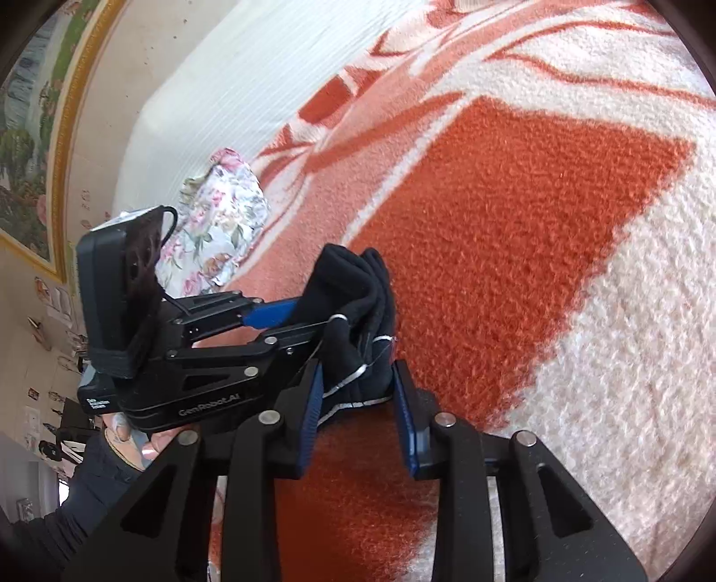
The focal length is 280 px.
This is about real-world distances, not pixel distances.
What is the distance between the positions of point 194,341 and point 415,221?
16.6cm

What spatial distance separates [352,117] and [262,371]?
37.4 cm

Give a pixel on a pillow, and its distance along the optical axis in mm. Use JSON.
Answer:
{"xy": [224, 224], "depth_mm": 486}

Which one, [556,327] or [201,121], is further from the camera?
[201,121]

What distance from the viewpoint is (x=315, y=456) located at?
151 mm

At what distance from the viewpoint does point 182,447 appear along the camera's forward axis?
0.198ft

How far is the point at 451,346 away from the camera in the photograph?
0.113m

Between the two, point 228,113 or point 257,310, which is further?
point 228,113

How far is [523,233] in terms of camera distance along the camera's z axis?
0.335 feet

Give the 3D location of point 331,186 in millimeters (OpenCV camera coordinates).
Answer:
(-27, -124, 300)

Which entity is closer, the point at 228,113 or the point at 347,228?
the point at 347,228

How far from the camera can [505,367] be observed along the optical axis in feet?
0.298

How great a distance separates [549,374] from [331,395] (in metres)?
0.091

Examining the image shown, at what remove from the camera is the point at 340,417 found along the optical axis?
148mm

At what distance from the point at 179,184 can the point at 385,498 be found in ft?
2.361

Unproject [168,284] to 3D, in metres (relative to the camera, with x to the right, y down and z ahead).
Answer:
(-0.480, -0.027, 0.588)

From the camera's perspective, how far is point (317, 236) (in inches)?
10.91

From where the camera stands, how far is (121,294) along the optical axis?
0.086m
